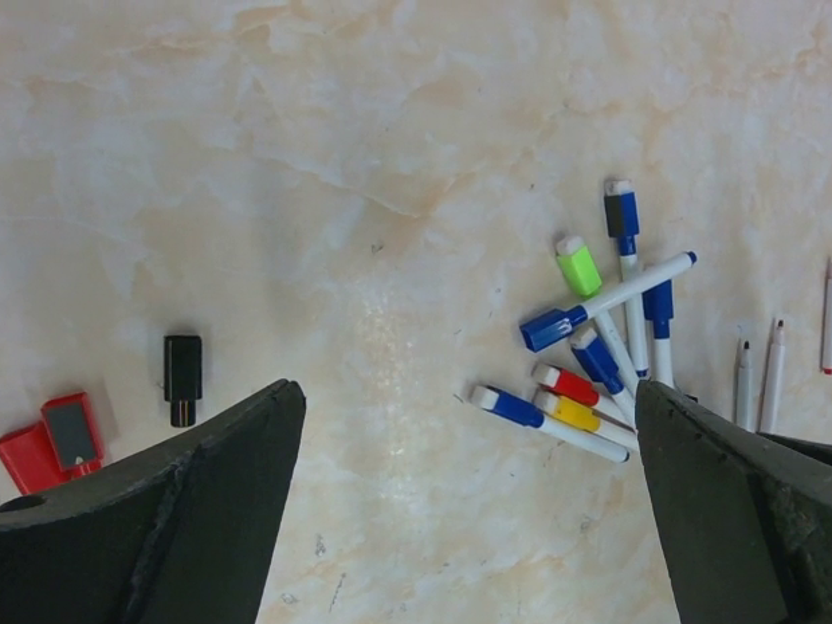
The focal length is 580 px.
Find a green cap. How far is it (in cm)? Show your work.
Position in the image: (573, 258)
Edge pixels: (564, 238), (592, 294)
Apparent span = sqrt((592 - 564)^2 + (294 - 238)^2) = 63 px
True span ≈ 3.4 cm
Distance from the camera = focal length * true span / apparent span = 580 * 3.4 / 63 = 31.3 cm
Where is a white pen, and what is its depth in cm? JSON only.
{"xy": [831, 338], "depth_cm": 42.4}
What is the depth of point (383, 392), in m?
0.26
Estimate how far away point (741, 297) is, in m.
0.38
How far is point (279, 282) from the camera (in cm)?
23.5
